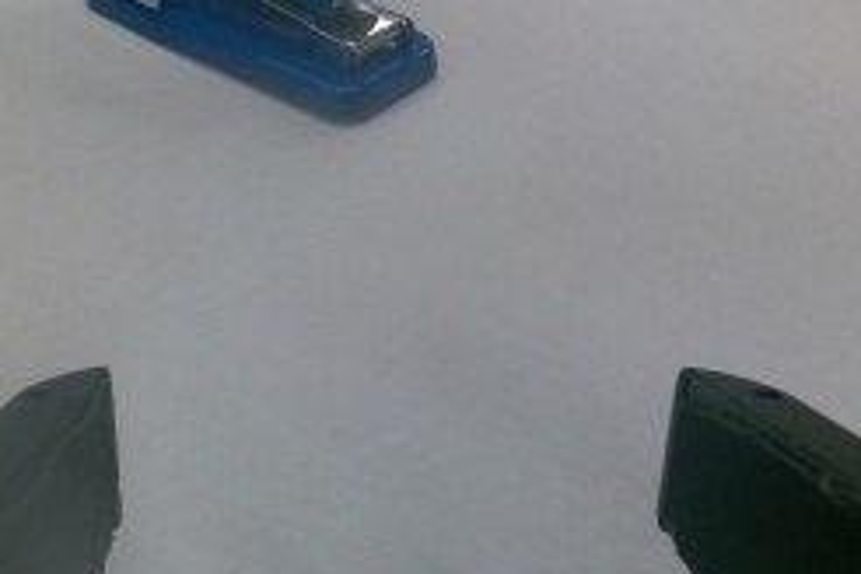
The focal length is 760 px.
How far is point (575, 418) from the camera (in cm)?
15.9
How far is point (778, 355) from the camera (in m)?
0.169
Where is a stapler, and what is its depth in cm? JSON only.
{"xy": [260, 22], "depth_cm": 24.3}
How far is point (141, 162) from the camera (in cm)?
21.8
